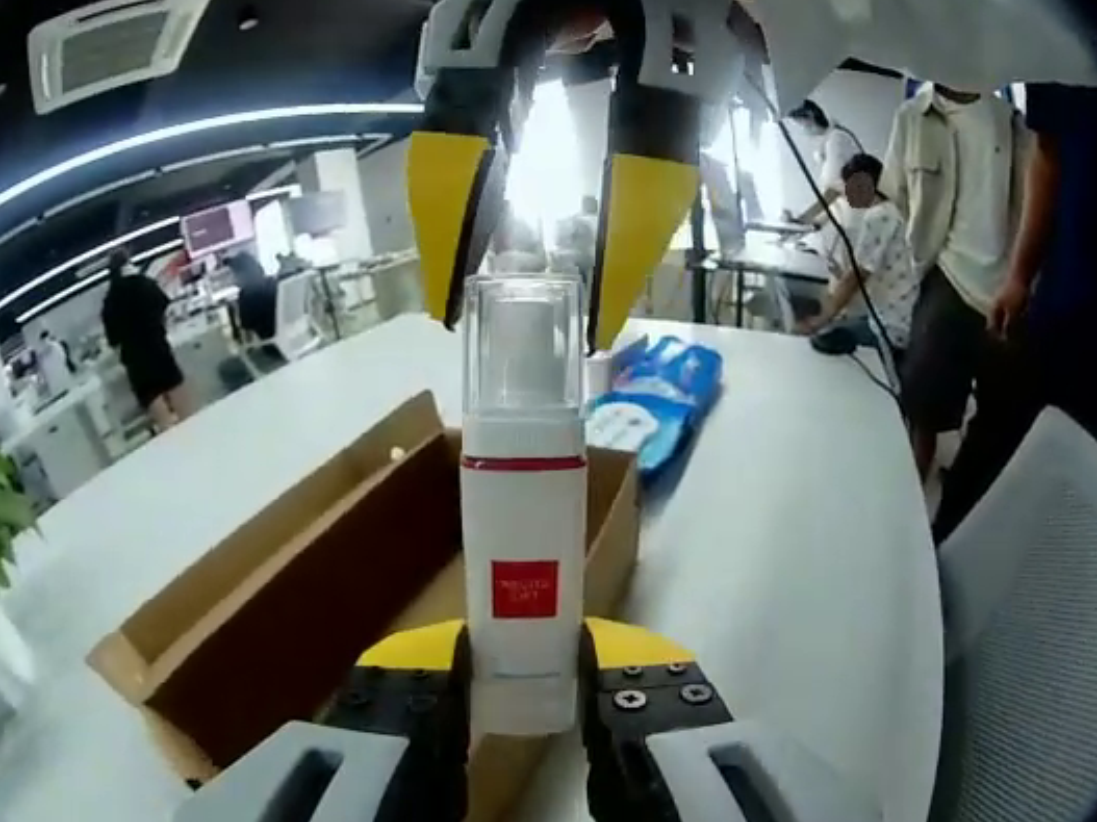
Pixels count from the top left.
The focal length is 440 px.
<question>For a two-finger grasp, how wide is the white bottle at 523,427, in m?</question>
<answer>Close to 0.029 metres.</answer>
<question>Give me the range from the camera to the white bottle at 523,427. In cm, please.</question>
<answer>Estimated at 9.7 centimetres.</answer>
